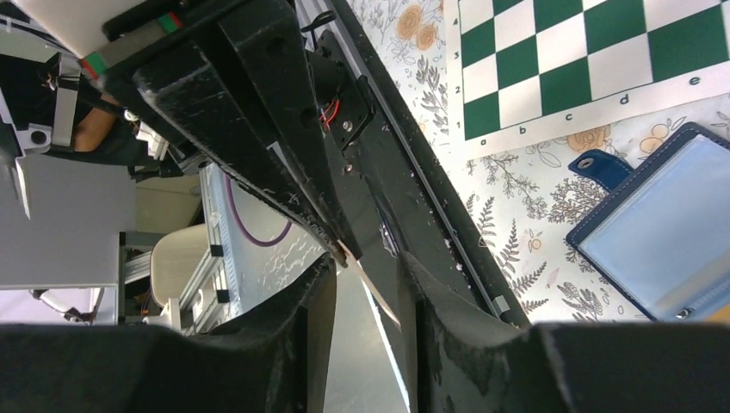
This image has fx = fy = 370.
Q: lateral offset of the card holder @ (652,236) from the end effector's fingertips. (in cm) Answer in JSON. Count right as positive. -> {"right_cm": 17.7}
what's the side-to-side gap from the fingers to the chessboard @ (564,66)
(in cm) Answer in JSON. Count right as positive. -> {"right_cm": 15.5}
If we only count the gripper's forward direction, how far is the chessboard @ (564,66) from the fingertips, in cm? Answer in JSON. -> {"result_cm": 19.3}
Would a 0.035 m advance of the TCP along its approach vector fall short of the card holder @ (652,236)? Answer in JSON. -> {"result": true}
